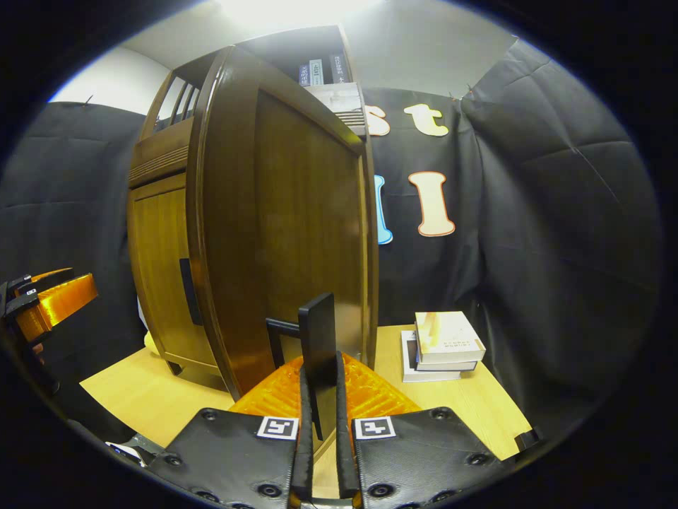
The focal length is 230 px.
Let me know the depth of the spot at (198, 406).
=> about 35.7 cm
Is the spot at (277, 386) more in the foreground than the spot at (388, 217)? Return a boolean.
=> true
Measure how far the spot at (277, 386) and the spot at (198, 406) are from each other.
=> about 54.2 cm
